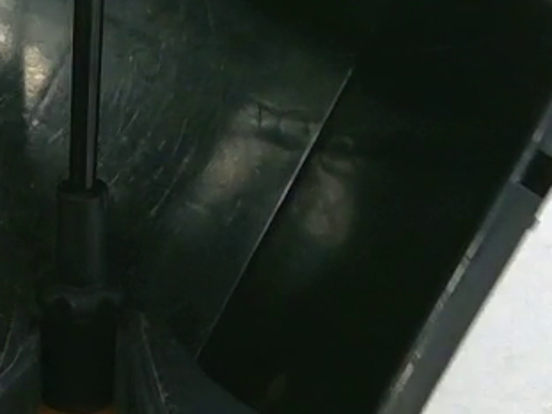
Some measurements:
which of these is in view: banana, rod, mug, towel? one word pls Rod
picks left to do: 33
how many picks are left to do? There are 33 picks left to do.
Guess how far the surface at (451,189) is from the lens. [millimetres] 159 millimeters.
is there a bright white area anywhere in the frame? Yes, there's one in the lower right corner.
what depth is the surface at (405,260) at
[millimetres] 160 millimeters.
What's the camera's distance to the point at (77,253)? [millimetres] 129 millimeters.
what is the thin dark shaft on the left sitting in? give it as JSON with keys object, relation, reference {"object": "thin dark shaft", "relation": "in", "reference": "dark cylindrical sleeve"}
Along the viewing direction, how far away is the surface at (279,230)? [millimetres] 210 millimeters.
